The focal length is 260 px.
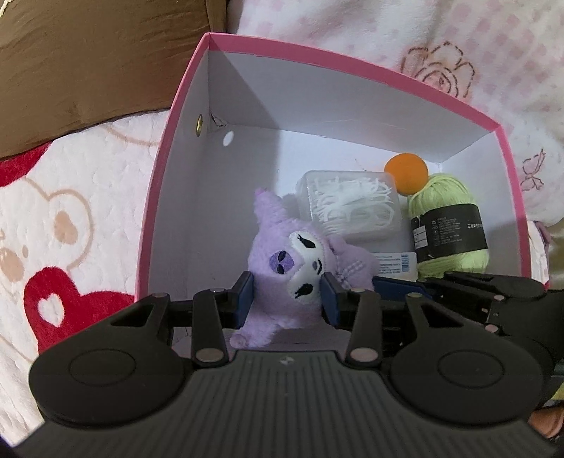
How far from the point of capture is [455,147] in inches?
9.47

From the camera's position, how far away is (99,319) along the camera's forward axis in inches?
6.62

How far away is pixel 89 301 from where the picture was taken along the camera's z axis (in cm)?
17.0

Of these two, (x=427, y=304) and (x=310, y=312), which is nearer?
(x=427, y=304)

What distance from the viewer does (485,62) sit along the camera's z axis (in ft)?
0.54

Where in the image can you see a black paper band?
[449, 226]

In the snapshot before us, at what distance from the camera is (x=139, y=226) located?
198mm

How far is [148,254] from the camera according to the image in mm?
104

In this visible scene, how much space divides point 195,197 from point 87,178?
4.49 inches

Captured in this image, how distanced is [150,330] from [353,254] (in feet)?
0.45

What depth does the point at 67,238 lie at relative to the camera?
17.9 cm

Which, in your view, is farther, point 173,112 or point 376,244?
point 376,244

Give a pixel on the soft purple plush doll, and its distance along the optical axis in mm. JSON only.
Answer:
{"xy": [300, 261], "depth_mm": 149}

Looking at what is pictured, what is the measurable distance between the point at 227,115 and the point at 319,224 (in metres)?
0.13

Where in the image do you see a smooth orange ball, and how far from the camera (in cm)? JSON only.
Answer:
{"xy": [406, 173], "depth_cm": 22.1}

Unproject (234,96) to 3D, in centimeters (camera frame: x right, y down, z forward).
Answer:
(-4.2, -10.0, 19.9)

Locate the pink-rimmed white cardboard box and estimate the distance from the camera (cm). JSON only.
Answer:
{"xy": [317, 116], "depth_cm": 22.4}

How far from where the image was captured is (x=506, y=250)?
0.18 metres

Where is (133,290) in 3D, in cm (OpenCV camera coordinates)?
(-12.3, 6.0, 18.4)
